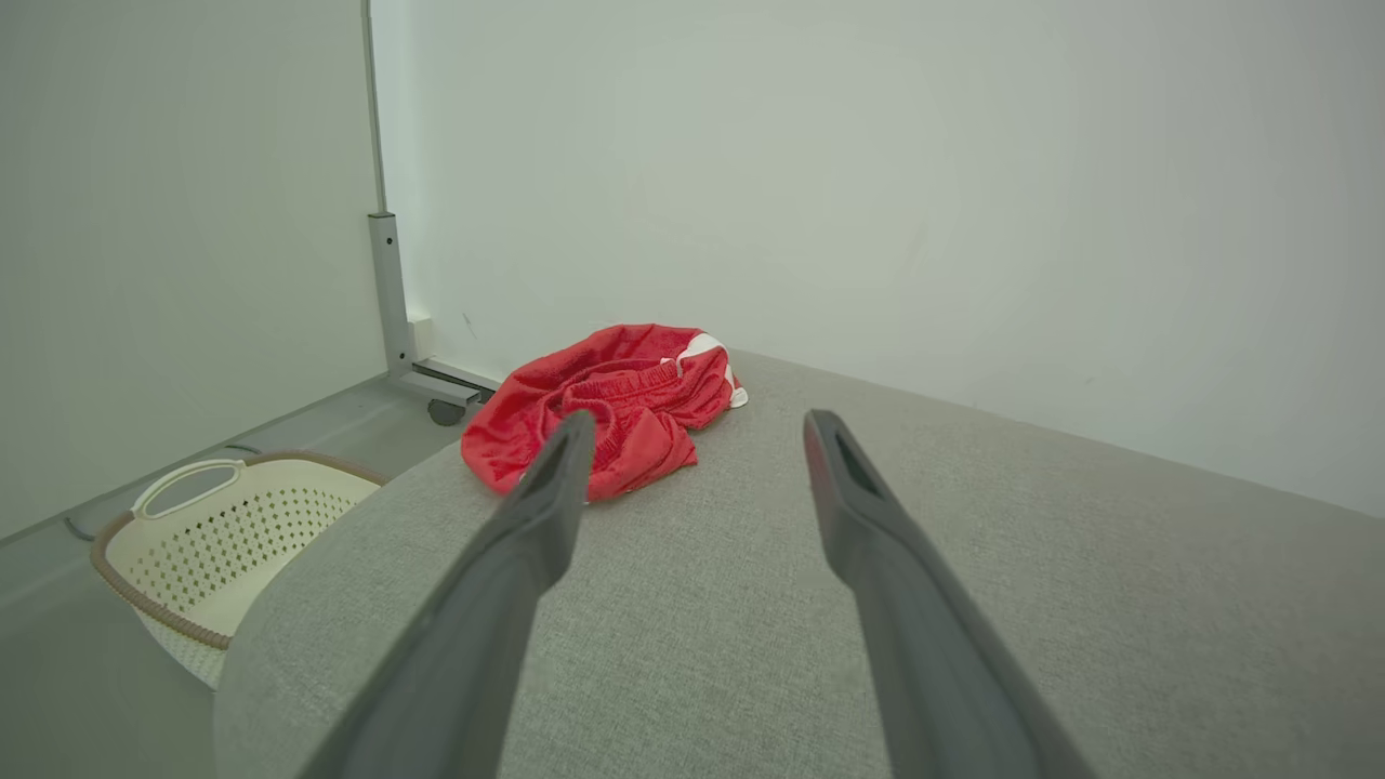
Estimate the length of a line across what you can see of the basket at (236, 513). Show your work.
Physical size ≈ 23.9 cm
Edges: (144, 624), (288, 452)
Size in the image = √((288 − 144)² + (624 − 452)²) = 224 px
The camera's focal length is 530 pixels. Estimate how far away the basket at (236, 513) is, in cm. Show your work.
Depth = focal length × physical size / size in the image = 530 × 23.9 / 224 = 56.5 cm
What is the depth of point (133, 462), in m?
0.63
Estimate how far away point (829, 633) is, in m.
0.25
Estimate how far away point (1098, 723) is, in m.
0.21
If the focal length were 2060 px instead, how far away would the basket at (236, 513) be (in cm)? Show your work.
Depth = focal length × physical size / size in the image = 2060 × 23.9 / 224 = 219.8 cm
